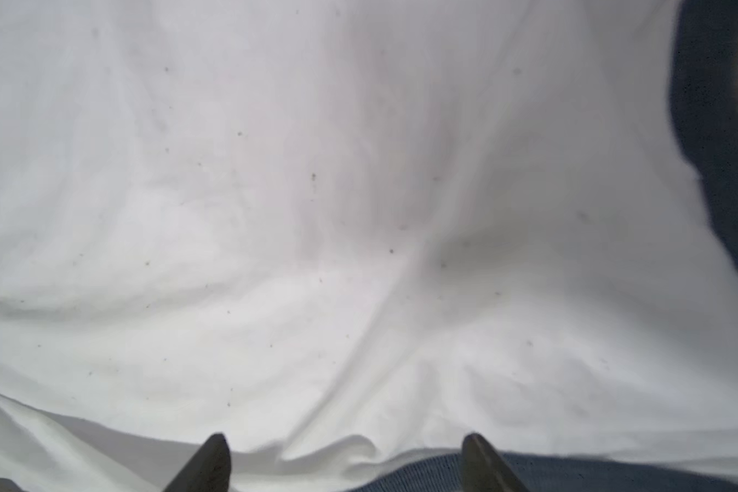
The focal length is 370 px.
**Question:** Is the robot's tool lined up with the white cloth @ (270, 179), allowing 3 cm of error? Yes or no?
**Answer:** no

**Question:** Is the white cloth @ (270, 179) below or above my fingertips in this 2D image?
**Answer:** above

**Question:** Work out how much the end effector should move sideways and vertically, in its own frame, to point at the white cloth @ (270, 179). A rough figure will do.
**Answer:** 4 cm to the left; 3 cm up

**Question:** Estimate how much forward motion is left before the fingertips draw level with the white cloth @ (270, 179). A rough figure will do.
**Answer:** around 10 cm

